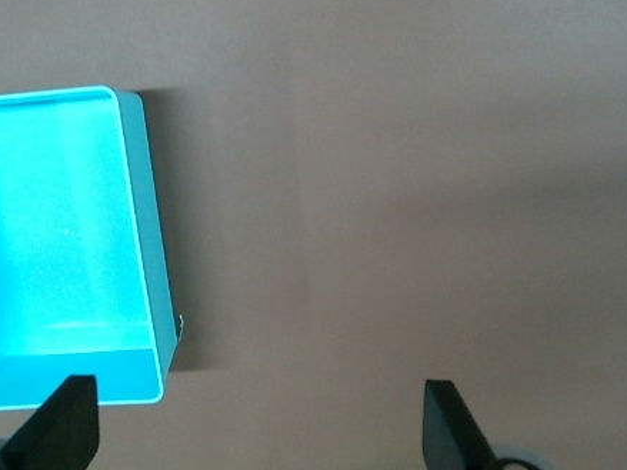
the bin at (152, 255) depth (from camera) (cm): 58.5
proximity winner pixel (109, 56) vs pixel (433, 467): pixel (433, 467)
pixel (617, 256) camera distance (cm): 63.0
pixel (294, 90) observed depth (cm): 57.9
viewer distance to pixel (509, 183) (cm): 60.7
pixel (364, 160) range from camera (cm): 60.0
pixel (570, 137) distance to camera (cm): 59.2
